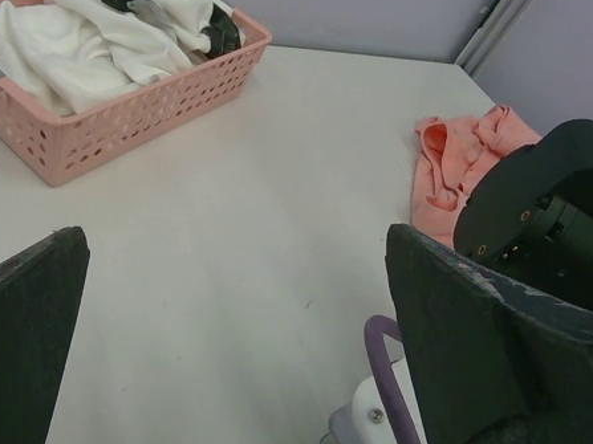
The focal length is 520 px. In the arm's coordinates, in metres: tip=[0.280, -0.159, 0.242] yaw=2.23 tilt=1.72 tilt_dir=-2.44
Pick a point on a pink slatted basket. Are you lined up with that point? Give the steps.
Pink slatted basket: pixel (63, 147)
Going straight down, the gripper lands: below the picture
Offset right in the picture: about -0.084 m
Offset up in the picture: about 0.212 m
Picture right, in the arm's axes = (cos(yaw), sin(yaw)) = (cos(2.23), sin(2.23)) = (-0.612, 0.790)
Picture up, in the arm's axes = (-sin(yaw), cos(yaw)) = (-0.790, -0.612)
Move = offset right * picture right + offset up * picture up = -0.084 * (-0.612, 0.790) + 0.212 * (-0.790, -0.612) = (-0.116, -0.196) m
New position = tip + move = (0.280, -0.159) + (-0.116, -0.196) = (0.164, -0.355) m
Distance to move = sqrt((-0.116)^2 + (-0.196)^2) = 0.228 m
Lined up (within 0.02 m)? 0.228 >= 0.02, so no
